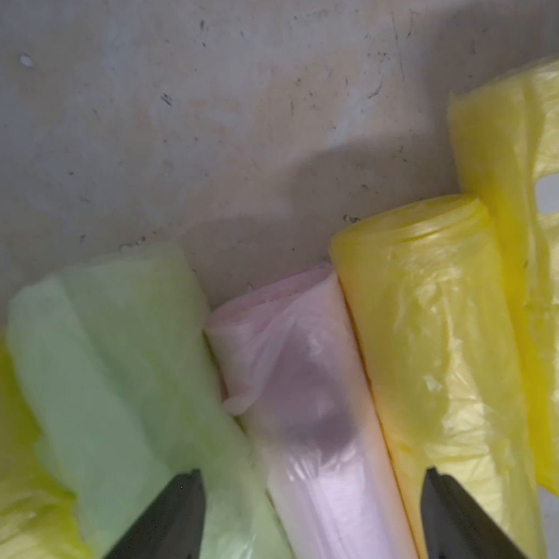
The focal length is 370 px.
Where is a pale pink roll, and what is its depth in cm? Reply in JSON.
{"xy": [281, 337], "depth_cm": 10.6}
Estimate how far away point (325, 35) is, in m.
0.127
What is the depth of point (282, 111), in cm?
13.0
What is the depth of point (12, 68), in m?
0.118
